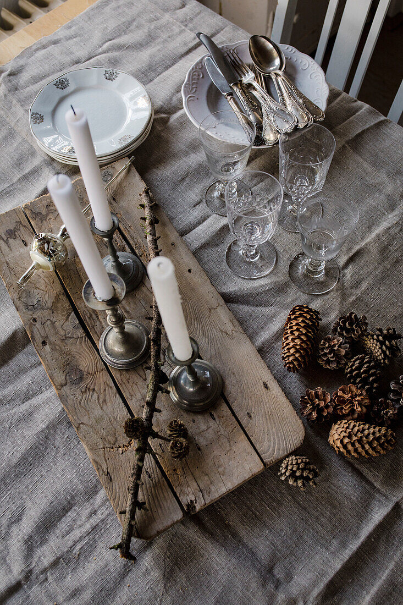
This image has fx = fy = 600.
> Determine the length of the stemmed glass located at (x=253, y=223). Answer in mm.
I'd put the stemmed glass located at (x=253, y=223) at 145 mm.
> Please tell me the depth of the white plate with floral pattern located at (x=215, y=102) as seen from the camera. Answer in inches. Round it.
Looks like 37 in.
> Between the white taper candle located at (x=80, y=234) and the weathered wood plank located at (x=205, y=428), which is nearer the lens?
Pretty sure it's the white taper candle.
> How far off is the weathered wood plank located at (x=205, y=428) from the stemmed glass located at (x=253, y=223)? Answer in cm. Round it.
That's roughly 26 cm.
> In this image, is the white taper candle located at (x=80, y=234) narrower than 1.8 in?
Yes
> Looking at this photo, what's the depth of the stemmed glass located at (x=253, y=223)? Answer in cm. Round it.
Looks like 76 cm.
